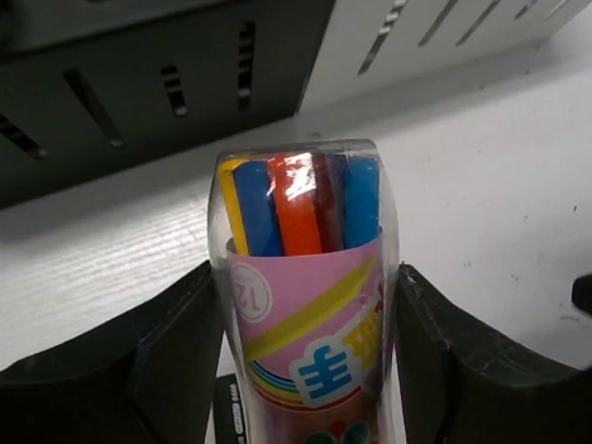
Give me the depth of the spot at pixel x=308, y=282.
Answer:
Looks like 113 mm.
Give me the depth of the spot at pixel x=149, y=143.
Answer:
Looks like 252 mm.
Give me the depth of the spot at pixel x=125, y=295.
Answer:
Looks like 265 mm.
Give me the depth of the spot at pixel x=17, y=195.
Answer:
Looks like 253 mm.
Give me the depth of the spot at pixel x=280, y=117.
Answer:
Looks like 287 mm.
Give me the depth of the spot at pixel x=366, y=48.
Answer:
Looks like 236 mm.
